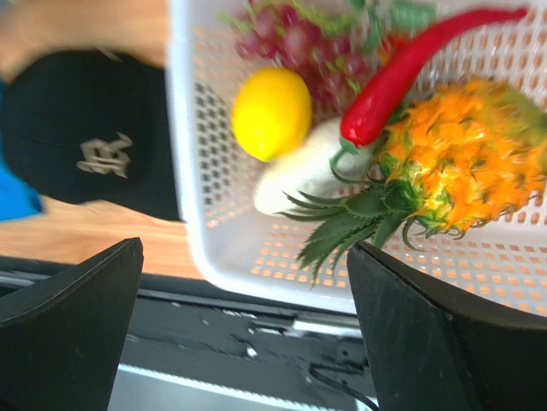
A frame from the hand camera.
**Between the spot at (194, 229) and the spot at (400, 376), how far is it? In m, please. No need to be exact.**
0.23 meters

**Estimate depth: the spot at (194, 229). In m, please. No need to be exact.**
0.31 meters

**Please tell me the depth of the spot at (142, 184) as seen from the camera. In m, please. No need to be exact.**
0.39 meters

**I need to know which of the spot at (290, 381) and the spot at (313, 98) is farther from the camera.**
the spot at (290, 381)

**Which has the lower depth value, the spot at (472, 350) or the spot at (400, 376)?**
the spot at (472, 350)

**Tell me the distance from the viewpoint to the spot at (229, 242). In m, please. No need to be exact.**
0.34 meters

